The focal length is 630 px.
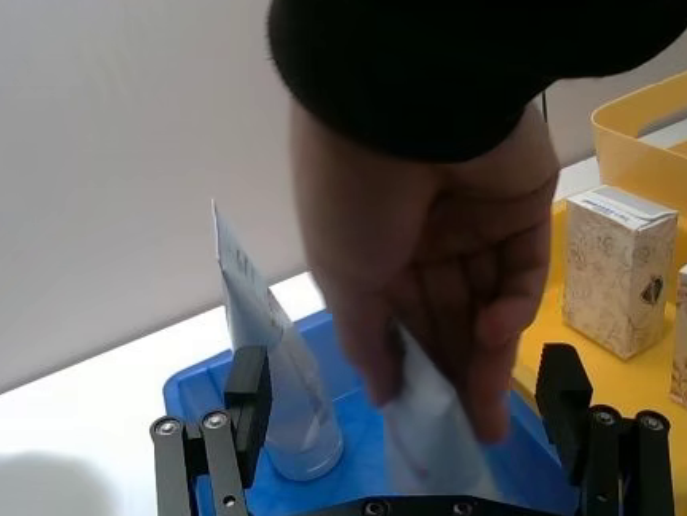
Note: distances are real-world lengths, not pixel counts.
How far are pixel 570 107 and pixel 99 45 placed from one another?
40.0cm

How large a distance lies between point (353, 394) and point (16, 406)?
255mm

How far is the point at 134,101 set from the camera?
434mm

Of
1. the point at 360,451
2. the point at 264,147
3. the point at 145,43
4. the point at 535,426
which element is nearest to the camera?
the point at 535,426

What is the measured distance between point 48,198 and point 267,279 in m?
0.175

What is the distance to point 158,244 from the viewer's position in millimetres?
481

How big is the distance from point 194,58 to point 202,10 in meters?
0.031

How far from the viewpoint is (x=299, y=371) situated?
0.303 metres

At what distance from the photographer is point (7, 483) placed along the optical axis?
39.7 centimetres

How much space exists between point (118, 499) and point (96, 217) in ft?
0.640

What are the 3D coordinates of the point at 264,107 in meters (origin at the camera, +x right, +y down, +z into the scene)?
(-0.057, -0.110, 0.470)

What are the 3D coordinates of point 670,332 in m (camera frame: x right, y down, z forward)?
(0.207, 0.047, 0.382)

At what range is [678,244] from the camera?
1.260 feet

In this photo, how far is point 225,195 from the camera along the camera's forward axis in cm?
48.5

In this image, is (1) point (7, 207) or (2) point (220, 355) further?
(1) point (7, 207)

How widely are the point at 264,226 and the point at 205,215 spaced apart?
4.8cm

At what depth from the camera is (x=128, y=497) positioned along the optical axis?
0.369 m

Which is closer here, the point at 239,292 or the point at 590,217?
the point at 239,292

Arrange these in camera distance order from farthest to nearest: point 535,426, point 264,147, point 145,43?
point 264,147 → point 145,43 → point 535,426

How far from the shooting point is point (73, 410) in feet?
1.466

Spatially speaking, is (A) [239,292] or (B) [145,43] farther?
(B) [145,43]

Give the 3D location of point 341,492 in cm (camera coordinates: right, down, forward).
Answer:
(-0.1, 12.6, 33.0)

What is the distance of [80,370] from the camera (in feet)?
1.577
